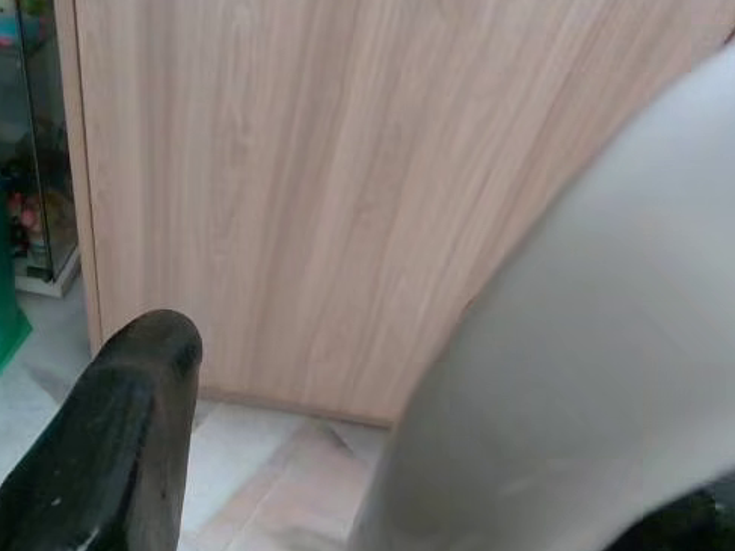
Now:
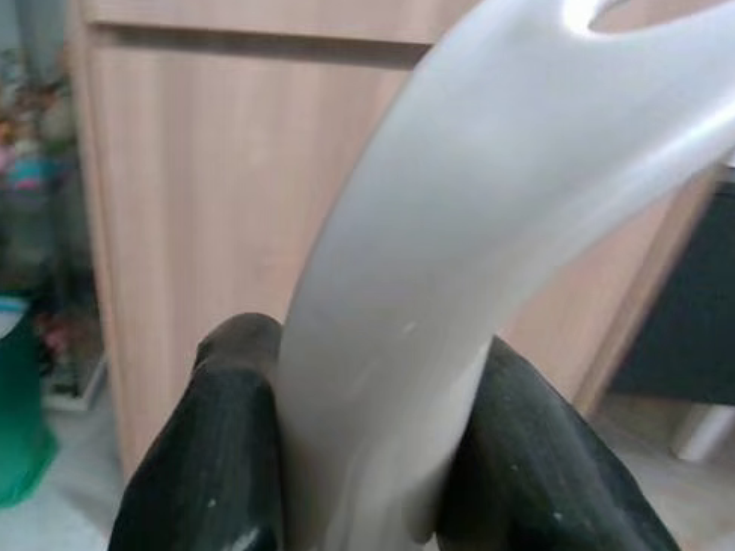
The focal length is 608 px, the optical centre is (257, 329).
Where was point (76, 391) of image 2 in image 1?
[50, 276]
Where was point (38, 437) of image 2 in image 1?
[9, 317]
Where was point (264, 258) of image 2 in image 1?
[243, 137]
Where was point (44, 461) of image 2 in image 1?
[14, 341]
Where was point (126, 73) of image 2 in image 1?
out of view
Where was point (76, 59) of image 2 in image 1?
out of view
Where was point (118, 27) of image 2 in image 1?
out of view
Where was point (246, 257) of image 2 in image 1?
[224, 134]
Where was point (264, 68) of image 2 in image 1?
out of view
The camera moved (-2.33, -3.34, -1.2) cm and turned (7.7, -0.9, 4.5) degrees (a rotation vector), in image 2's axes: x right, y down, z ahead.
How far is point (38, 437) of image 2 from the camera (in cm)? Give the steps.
Same point in image 1: (9, 317)
Lens distortion: small
Without the rotation = (9, 317) rotated by (-7.7, 0.9, -4.5) degrees = (21, 418)
Parallax in y = 418 - 437 = -19 px
Pixels from centre = 418 - 329 = 89 px
Depth = (focal length * move down - pixels from centre * move ahead) / parallax = (608 * (-3.34) - 89 * (-1.2)) / (-19) = (-2030.72 - (-106.8)) / (-19) = -1923.92 / (-19) = 101.3 cm
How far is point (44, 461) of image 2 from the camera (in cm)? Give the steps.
Same point in image 1: (14, 341)
Lens distortion: small
Without the rotation = (14, 341) rotated by (-7.7, 0.9, -4.5) degrees = (27, 442)
Parallax in y = 442 - 461 = -19 px
Pixels from centre = 442 - 329 = 113 px
Depth = (focal length * move down - pixels from centre * move ahead) / parallax = (608 * (-3.34) - 113 * (-1.2)) / (-19) = (-2030.72 - (-135.6)) / (-19) = -1895.12 / (-19) = 99.7 cm
